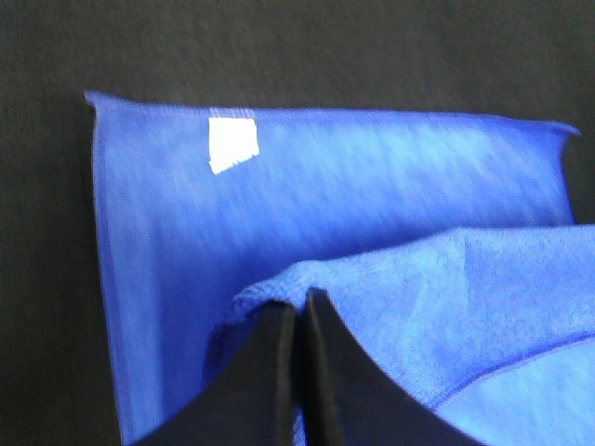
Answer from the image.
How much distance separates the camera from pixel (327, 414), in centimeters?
Approximately 6.7 cm.
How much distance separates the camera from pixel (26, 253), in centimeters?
Approximately 19.8 cm.
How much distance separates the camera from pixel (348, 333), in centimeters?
Approximately 9.4 cm.
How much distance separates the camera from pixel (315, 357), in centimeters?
Approximately 8.6 cm.
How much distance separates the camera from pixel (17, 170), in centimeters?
Approximately 20.5 cm.
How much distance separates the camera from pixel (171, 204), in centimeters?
Approximately 22.0 cm.
